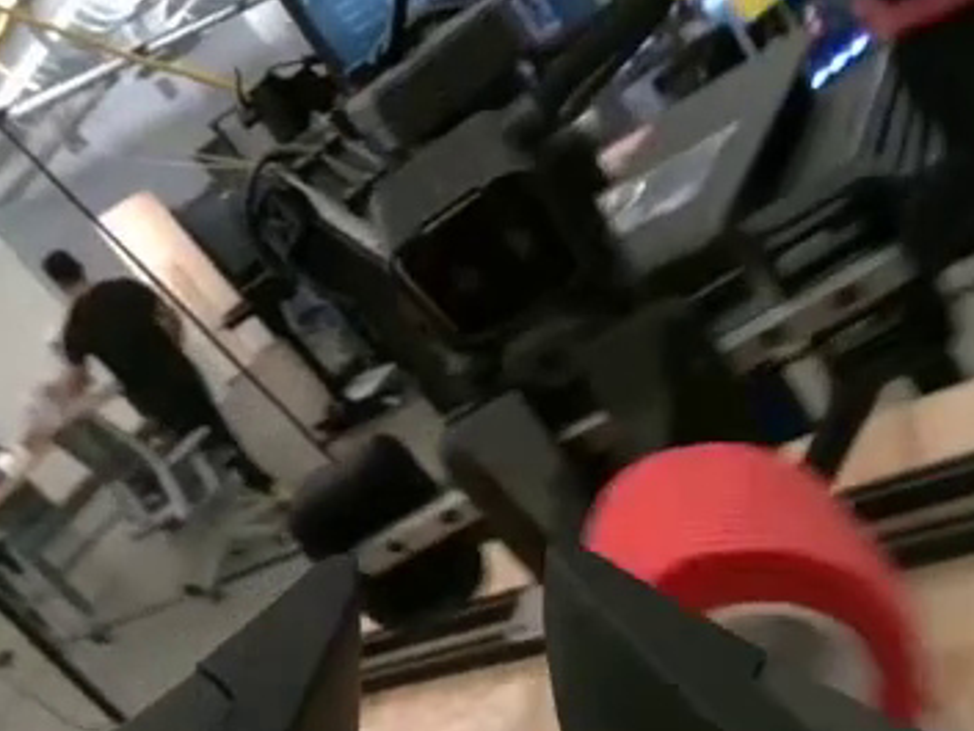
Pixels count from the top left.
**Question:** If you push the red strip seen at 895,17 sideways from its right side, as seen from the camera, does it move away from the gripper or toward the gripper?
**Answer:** toward the gripper

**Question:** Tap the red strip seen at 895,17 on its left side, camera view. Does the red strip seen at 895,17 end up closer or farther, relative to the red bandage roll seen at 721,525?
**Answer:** farther

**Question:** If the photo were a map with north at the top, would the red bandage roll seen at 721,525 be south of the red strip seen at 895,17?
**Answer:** yes

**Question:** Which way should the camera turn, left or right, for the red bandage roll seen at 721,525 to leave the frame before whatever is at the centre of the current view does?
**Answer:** left

